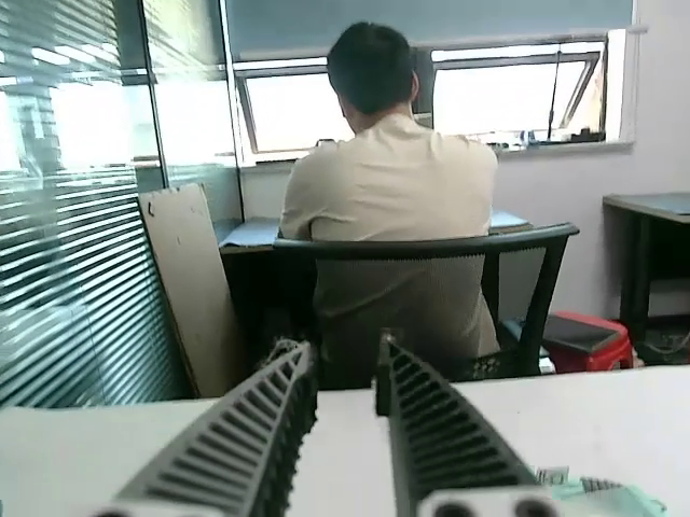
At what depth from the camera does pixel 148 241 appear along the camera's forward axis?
1.20m

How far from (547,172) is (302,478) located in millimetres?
2218

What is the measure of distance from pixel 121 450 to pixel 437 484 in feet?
1.98

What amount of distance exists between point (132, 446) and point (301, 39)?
2.12 m

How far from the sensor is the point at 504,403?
55.8cm

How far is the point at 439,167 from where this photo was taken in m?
0.93

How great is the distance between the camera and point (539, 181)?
2.37 m

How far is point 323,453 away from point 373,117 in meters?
0.68

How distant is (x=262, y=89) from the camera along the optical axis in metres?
2.36

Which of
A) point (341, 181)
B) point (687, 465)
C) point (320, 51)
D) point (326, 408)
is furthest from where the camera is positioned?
point (320, 51)

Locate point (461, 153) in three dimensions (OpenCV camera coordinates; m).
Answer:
(0.225, -0.194, 0.942)

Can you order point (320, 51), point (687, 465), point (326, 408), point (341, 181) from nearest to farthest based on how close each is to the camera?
point (687, 465), point (326, 408), point (341, 181), point (320, 51)

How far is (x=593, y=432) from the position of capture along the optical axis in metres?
0.49

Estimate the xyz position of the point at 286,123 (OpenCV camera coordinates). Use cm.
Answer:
(-29.1, -64.2, 239.2)

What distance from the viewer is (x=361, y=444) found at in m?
0.52

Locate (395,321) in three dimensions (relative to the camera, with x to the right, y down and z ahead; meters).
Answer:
(0.088, 0.119, 0.858)

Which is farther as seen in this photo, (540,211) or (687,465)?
(540,211)

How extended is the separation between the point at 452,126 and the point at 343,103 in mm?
1547

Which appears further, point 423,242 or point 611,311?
point 611,311

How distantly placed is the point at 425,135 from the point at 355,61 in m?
0.20

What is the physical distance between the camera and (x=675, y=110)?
228.3 centimetres

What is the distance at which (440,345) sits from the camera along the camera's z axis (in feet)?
2.85

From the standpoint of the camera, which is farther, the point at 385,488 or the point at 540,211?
the point at 540,211
